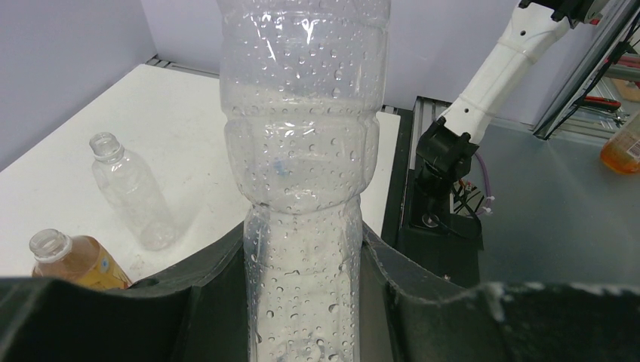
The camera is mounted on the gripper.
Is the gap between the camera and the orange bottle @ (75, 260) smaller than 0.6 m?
yes
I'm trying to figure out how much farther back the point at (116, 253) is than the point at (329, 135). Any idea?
0.415 m
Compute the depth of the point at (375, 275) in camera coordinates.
0.082 m
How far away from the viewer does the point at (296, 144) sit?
0.087 m
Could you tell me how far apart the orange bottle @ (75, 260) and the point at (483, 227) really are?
0.596 m
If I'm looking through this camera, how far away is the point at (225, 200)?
0.583 m
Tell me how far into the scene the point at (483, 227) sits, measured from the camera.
0.579 m
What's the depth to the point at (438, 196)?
0.593 m
